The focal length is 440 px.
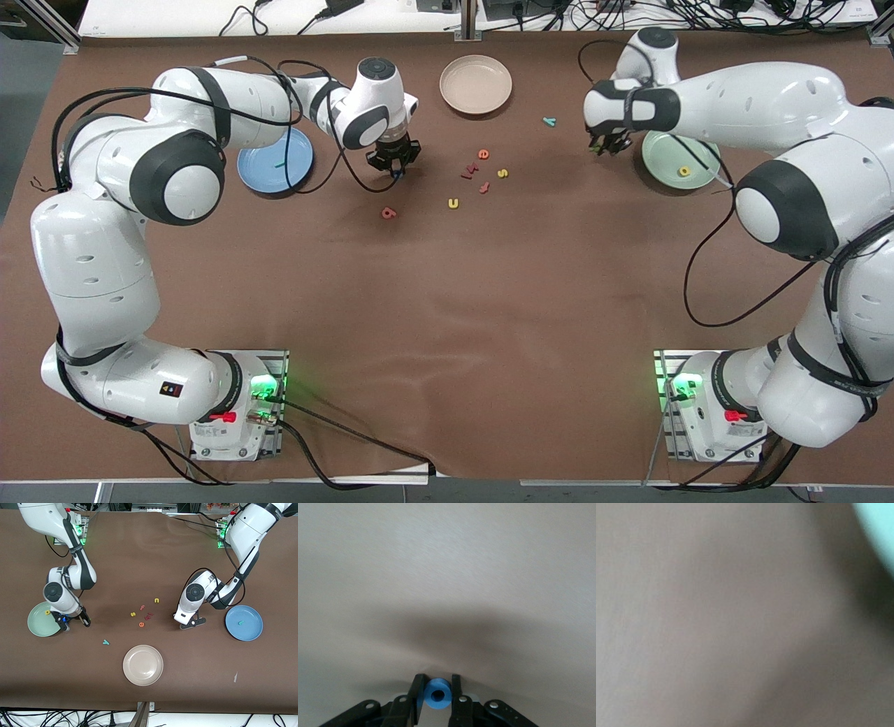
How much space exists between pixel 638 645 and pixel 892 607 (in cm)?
11.2

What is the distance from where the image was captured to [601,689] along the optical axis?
0.618 feet

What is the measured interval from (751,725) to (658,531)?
3.67 inches

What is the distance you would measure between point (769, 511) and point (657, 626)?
6.8 centimetres

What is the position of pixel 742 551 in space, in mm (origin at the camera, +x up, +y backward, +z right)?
(26, -190, -1)

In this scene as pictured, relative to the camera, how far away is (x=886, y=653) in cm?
19.4

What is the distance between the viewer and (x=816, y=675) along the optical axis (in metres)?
0.193

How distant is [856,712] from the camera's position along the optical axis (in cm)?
19.4

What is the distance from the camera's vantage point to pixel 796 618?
0.192 metres

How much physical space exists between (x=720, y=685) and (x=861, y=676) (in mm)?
63

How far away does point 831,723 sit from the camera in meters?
0.194

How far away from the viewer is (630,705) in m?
0.189

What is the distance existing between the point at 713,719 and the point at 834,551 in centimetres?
8.9

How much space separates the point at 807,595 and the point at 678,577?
55 mm

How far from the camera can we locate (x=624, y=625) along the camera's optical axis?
188 mm

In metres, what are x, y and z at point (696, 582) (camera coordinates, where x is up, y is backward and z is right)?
(0.014, -0.189, -0.021)

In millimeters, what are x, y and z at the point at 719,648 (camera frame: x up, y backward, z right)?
(-15, -191, -11)

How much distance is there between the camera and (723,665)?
7.52 inches
